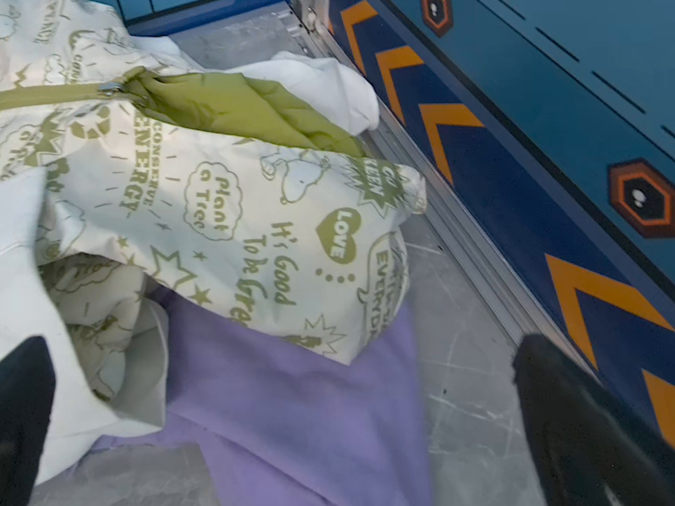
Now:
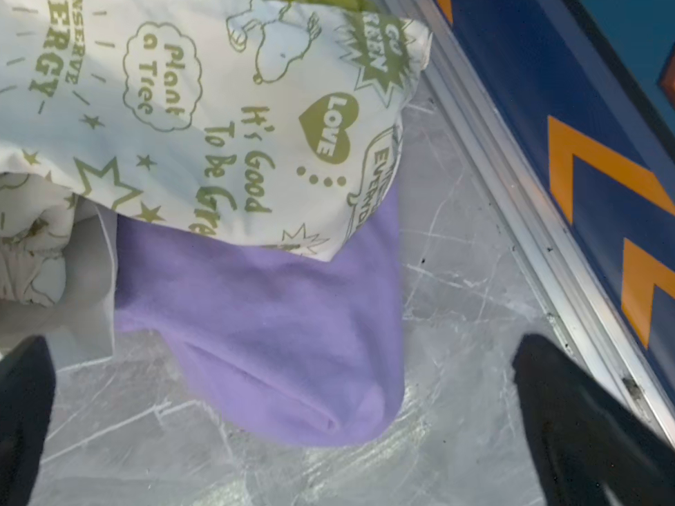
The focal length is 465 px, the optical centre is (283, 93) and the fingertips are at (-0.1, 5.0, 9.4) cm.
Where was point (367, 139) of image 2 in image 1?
[370, 243]
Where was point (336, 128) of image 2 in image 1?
[345, 234]
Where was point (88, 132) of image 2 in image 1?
[160, 232]
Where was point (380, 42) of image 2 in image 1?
[378, 177]
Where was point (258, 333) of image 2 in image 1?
[287, 429]
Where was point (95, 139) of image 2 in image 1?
[165, 236]
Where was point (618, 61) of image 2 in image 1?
[576, 189]
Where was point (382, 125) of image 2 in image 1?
[380, 231]
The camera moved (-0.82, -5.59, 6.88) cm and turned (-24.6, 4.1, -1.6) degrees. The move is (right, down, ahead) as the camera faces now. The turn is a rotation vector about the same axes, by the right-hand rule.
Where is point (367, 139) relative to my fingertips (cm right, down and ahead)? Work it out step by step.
Match in image 1: (370, 243)
Lens distortion: small, but non-square pixels can throw off triangulation
Estimated depth ≈ 20.4 cm
Right of the camera = (x - centre x) * depth / focal length = (367 - 283) * 20.4 / 465 = 3.7 cm
Down from the camera = (y - centre y) * depth / focal length = (139 - 93) * 20.4 / 465 = 2.0 cm
From the fingertips = (right, down, depth) - fingertips = (3.7, 2.0, 20.4) - (-0.1, 5.0, 9.4) = (3.8, -3.0, 11.0) cm
If I closed now, would that point be between the fingertips? no
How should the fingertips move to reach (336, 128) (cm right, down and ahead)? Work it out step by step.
Match in image 1: (345, 234)
Lens distortion: small, but non-square pixels can throw off triangulation
Estimated depth ≈ 20.6 cm
Right of the camera ≈ 2.4 cm
Down from the camera ≈ 1.4 cm
From the fingertips = (right, down, depth) - fingertips = (2.4, 1.4, 20.6) - (-0.1, 5.0, 9.4) = (2.5, -3.6, 11.2) cm
If I closed now, would that point be between the fingertips? no
